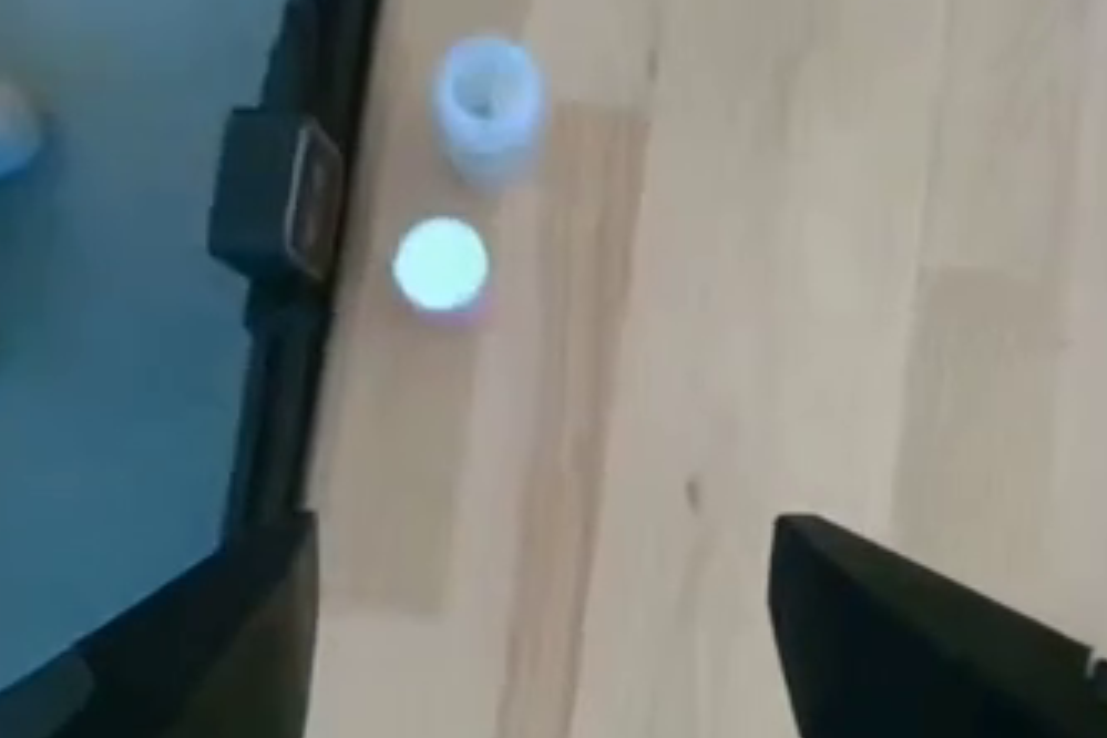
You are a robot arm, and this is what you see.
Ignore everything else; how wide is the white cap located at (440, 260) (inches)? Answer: That'd be about 1.0 inches.
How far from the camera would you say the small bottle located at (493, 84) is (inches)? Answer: That's 12.3 inches.
